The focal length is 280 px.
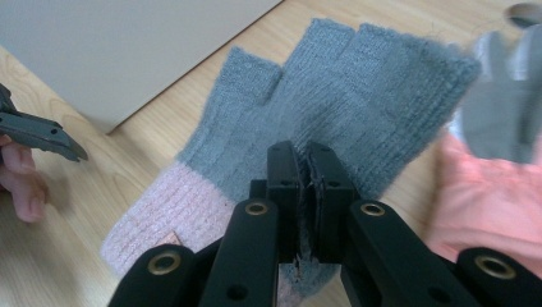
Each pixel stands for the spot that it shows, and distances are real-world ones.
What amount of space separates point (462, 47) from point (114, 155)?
33.9 centimetres

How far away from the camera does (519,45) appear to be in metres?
0.23

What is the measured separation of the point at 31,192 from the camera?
0.20 metres

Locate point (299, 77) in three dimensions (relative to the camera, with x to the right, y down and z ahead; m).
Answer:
(0.012, -0.030, 0.110)

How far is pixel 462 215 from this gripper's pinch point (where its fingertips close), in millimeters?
118

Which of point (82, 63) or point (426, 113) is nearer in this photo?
point (426, 113)

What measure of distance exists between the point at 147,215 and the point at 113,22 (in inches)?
6.14

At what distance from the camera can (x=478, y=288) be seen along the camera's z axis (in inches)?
1.95

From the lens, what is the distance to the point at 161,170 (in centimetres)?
22.5

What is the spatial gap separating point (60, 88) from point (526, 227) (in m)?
0.30

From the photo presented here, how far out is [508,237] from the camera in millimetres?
145

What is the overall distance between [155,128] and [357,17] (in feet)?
0.78

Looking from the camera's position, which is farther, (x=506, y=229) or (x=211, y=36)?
(x=211, y=36)

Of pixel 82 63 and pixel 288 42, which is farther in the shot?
pixel 288 42

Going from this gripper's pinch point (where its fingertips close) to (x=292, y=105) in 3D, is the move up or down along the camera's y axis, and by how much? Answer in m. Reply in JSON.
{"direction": "up", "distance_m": 0.025}

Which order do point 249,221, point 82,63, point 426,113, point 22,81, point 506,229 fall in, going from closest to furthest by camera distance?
point 249,221
point 426,113
point 506,229
point 82,63
point 22,81

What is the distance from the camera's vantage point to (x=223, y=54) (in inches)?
11.11

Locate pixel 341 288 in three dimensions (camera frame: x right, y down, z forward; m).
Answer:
(0.046, 0.087, 0.178)

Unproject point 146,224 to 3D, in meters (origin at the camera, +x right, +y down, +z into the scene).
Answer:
(-0.046, 0.027, 0.104)

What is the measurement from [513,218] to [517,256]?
0.02 m

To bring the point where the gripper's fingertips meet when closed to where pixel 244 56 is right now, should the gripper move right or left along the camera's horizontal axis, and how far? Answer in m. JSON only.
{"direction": "left", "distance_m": 0.020}

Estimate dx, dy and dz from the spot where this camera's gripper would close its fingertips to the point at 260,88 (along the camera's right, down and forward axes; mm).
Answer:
(-13, -33, 1)

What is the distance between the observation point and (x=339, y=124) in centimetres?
9.9

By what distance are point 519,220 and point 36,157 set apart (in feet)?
1.14

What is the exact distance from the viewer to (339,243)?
0.07 metres

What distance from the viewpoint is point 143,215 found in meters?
0.10

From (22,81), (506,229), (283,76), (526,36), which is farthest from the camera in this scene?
(22,81)
